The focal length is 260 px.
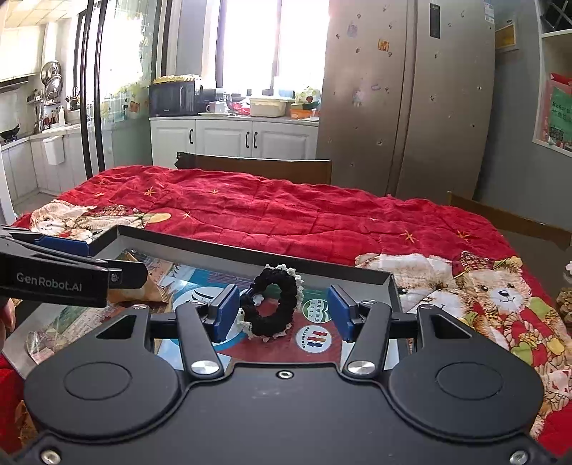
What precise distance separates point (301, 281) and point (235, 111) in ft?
6.090

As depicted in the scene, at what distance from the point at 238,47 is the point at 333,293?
2.392 m

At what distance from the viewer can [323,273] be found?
25.3cm

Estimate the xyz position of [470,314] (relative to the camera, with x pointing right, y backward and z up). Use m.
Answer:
(0.207, -0.231, -0.099)

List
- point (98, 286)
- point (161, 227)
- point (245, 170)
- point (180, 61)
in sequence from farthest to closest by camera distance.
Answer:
point (180, 61) > point (245, 170) > point (161, 227) > point (98, 286)

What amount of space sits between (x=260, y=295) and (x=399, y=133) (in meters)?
1.217

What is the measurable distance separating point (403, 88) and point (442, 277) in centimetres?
113.4

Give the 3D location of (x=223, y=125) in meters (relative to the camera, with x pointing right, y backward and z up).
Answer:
(-0.416, -1.724, 0.690)

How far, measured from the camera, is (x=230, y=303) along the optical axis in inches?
4.56

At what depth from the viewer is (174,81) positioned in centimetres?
167.4

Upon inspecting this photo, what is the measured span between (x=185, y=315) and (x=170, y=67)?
8.287 feet

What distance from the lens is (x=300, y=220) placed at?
0.404 m

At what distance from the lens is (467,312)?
232 millimetres

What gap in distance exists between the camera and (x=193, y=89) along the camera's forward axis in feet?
5.473

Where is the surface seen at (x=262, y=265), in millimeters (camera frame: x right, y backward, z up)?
(-21, -261, -39)

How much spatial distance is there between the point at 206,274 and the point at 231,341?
0.091 metres

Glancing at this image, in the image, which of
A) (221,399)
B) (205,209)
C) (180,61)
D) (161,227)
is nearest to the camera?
(221,399)

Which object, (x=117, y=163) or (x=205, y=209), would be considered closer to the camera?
(x=205, y=209)

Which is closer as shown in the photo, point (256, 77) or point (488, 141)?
point (488, 141)

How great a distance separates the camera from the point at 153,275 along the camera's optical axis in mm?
257

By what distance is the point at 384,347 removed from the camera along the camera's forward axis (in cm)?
6.6

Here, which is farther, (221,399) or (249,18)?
(249,18)

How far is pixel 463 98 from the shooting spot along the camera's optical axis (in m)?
1.000
